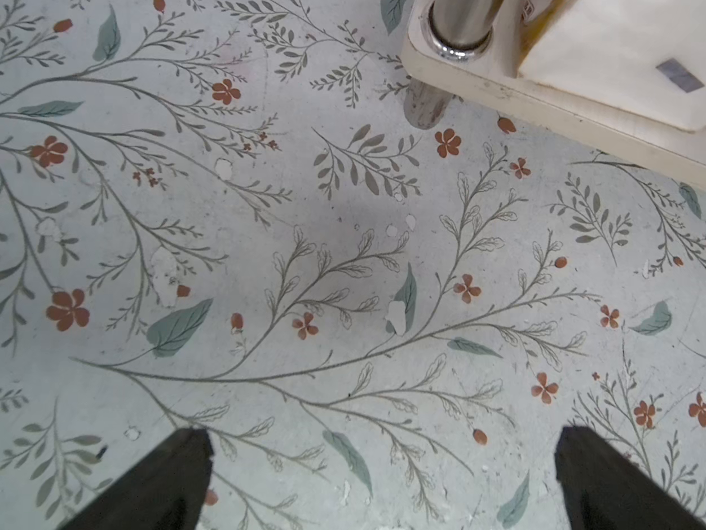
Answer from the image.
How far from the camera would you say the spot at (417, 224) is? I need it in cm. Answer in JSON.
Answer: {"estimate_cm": 20.1}
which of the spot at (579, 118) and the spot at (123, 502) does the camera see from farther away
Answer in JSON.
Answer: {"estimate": "spot at (579, 118)"}
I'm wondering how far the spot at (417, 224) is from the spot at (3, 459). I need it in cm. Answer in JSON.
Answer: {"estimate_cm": 20.5}
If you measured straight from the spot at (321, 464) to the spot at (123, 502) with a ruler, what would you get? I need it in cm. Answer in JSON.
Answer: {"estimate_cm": 12.1}
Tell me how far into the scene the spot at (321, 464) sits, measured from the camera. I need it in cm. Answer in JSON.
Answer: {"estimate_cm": 18.4}
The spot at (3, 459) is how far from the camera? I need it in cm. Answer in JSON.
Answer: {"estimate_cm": 18.3}
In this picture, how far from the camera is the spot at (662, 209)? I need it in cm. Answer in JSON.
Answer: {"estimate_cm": 20.6}
